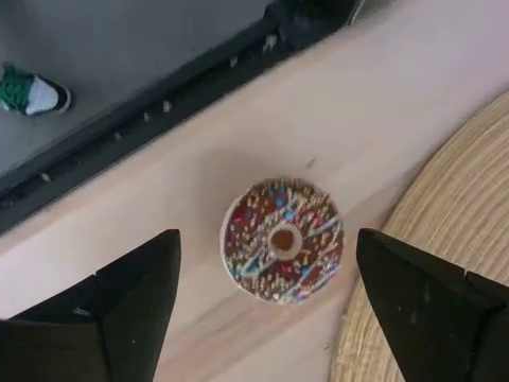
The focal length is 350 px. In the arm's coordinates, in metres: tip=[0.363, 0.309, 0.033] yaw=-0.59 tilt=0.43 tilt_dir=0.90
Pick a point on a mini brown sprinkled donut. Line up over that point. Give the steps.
Mini brown sprinkled donut: at (282, 237)
Where the gripper would land: (271, 244)
Error right in the picture ≈ 0.004 m
Error up in the picture ≈ 0.003 m
Picture right, in the arm's axes = (cos(yaw), sin(yaw)) = (cos(-0.59), sin(-0.59)) = (0.831, -0.556)
Picture up, in the arm's axes = (-sin(yaw), cos(yaw)) = (0.556, 0.831)
Move = error right × picture right + error up × picture up = 0.004 × (0.831, -0.556) + 0.003 × (0.556, 0.831) = (0.005, 0.000) m
New position = tip + move = (0.363, 0.309) + (0.005, 0.000) = (0.368, 0.309) m
Distance to move = √(0.005² + 0.000²) = 0.005 m
Already lined up (within 0.02 m)? 0.005 < 0.02, so yes
